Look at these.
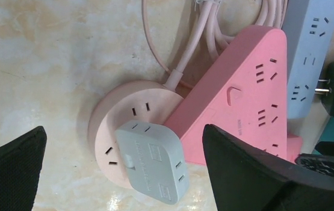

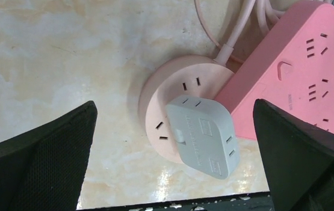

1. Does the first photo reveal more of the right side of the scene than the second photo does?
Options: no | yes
yes
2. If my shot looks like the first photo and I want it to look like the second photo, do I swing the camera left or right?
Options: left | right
left
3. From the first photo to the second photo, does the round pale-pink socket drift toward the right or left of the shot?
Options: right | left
right
